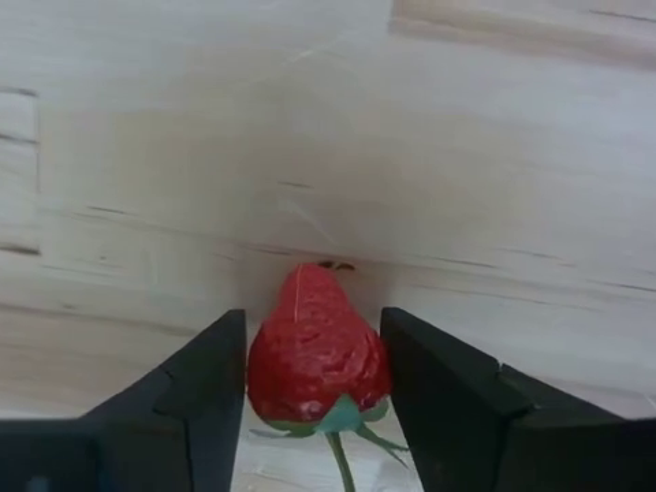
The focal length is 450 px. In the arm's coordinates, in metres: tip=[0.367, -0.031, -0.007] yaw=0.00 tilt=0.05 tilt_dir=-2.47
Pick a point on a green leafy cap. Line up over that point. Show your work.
Green leafy cap: at (342, 416)
Going straight down, the gripper lands at: (315, 324)
Gap right in the image ≈ 0.004 m
Gap up in the image ≈ -0.006 m
Image right, in the arm's axes = (cos(yaw), sin(yaw)) = (cos(0.00), sin(0.00)) = (1.000, 0.000)
Image up, in the arm's axes = (-sin(yaw), cos(yaw)) = (0.000, 1.000)
Move = gap right * image right + gap up * image up = 0.004 * (1.000, 0.000) + (-0.006) * (0.000, 1.000) = (0.004, -0.006) m
New position = tip + move = (0.367, -0.031) + (0.004, -0.006) = (0.371, -0.037) m
Distance to move = sqrt(0.004^2 + (-0.006)^2) = 0.007 m
Lined up already (within 0.02 m)? 0.007 < 0.02, so yes
